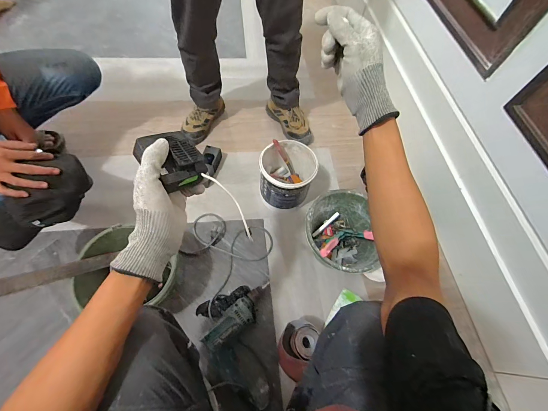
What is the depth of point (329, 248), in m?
0.727
